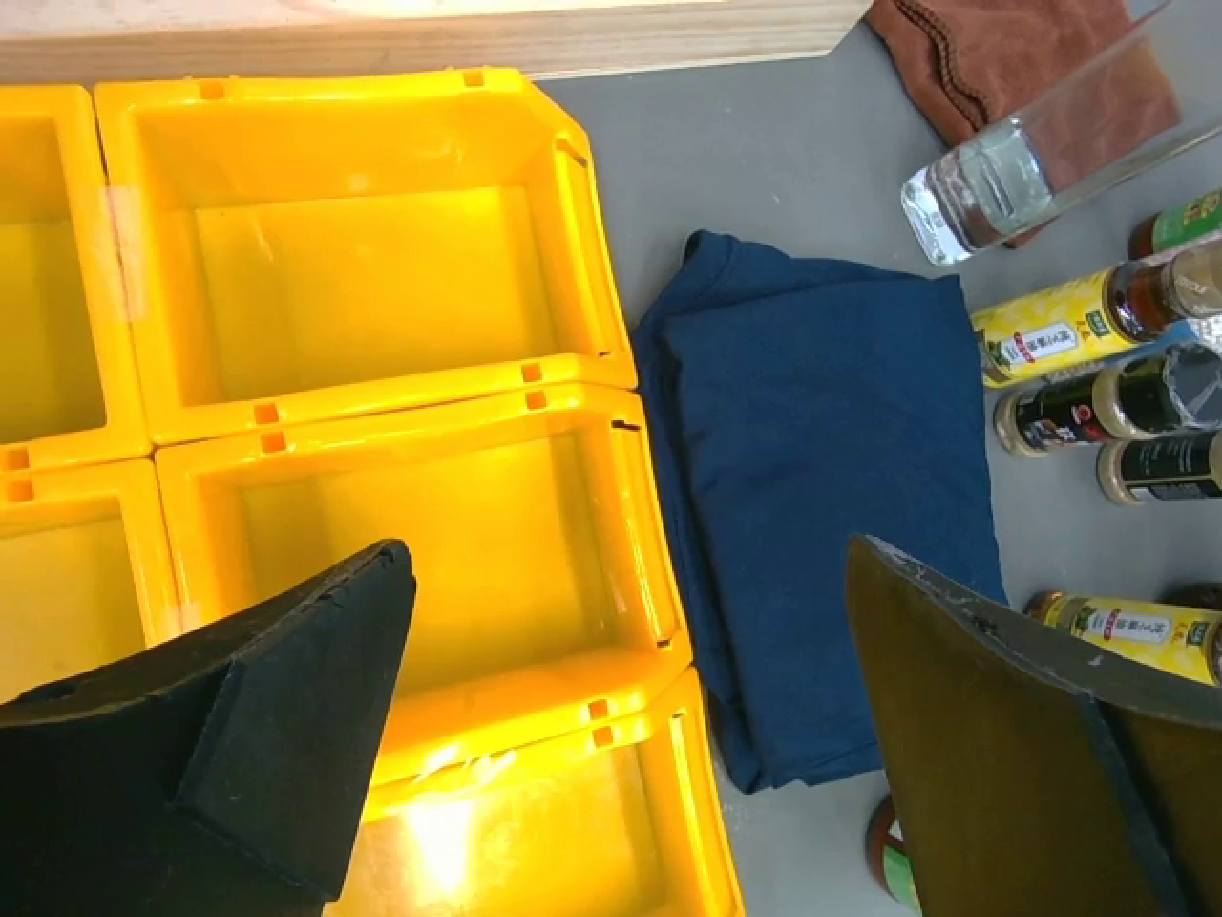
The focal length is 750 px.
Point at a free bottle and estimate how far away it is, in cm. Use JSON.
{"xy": [1096, 316], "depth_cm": 33.0}
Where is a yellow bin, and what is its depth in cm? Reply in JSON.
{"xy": [363, 243], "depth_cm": 32.9}
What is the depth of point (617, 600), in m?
0.33
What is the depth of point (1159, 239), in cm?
45.4
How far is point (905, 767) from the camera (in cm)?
11.5
